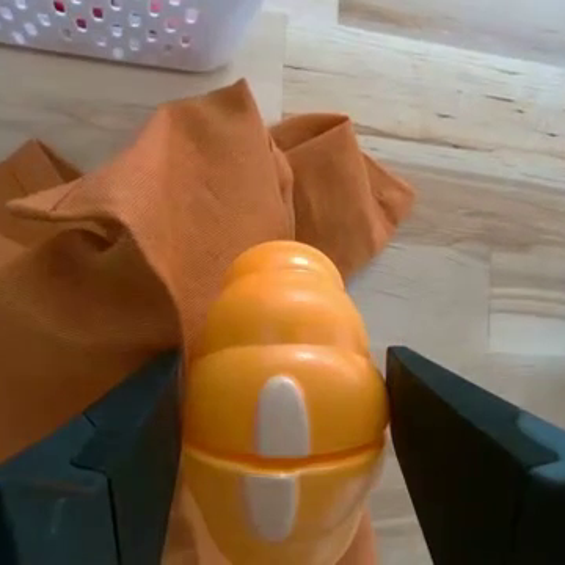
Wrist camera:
[request] The orange cloth at (55, 283) stays where it is. Does the orange toy need to be moved left or right to reach it?
[reply] left
[request] Measured from the orange cloth at (55, 283), is the orange toy up or down in the camera frame?
[reply] down
[request] If the orange toy were pushed to the orange cloth at (55, 283), would it move closer to the viewer or farther from the viewer?
[reply] farther
